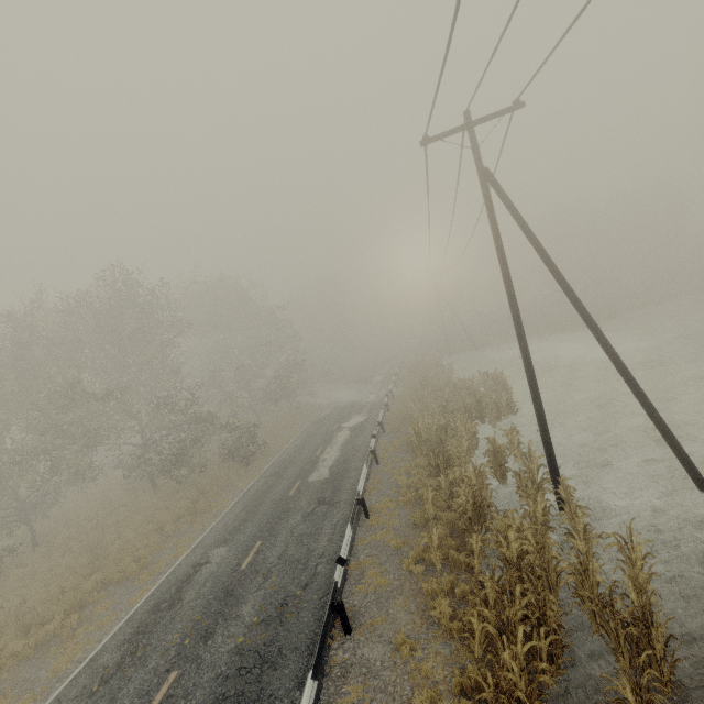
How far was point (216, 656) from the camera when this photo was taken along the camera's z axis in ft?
28.6

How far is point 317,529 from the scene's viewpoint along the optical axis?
43.7ft

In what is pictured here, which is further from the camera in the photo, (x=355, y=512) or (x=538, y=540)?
(x=355, y=512)

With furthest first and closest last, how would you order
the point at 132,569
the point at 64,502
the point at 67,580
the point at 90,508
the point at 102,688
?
1. the point at 64,502
2. the point at 90,508
3. the point at 67,580
4. the point at 132,569
5. the point at 102,688

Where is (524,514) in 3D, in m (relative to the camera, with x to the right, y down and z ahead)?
(4.94, 4.66, 10.10)

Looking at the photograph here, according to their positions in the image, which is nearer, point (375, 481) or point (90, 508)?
point (375, 481)

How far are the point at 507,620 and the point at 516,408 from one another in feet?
49.4

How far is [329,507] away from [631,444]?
12462mm

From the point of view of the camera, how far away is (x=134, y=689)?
8430 mm

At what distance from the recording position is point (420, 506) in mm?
13297

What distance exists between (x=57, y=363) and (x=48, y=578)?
11.7 meters

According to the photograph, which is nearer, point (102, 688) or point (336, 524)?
point (102, 688)

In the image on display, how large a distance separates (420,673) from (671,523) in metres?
7.87

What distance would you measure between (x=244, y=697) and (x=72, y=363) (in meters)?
21.7

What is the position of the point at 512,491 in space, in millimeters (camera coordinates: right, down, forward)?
(5964, 5185, 13117)

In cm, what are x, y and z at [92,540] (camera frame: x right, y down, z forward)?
(-1382, 1007, 1878)

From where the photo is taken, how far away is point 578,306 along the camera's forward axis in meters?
10.3

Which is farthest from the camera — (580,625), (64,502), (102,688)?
(64,502)

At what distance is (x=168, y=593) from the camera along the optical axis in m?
12.0

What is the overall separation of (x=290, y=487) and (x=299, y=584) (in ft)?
25.1
